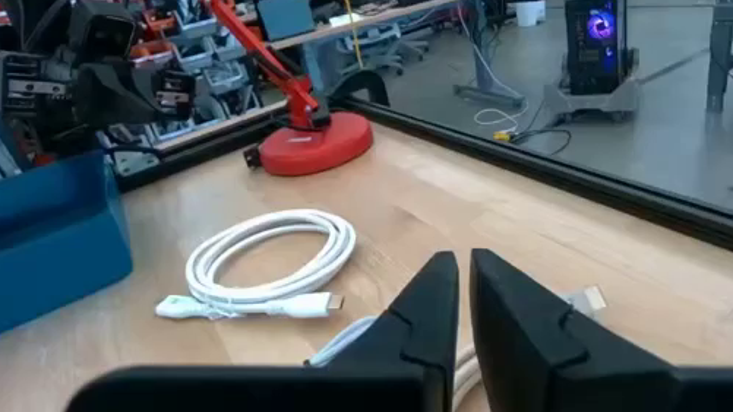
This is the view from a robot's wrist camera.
My fingers vs the blue bin at pixel 70,262: how far apart, left to right? Reply in plain English.
Answer: Best guess: 304 millimetres to the left.
I need the approach-axis distance from the fingertips to the blue bin at pixel 70,262. Reply in plain English.
Answer: Around 255 millimetres forward.
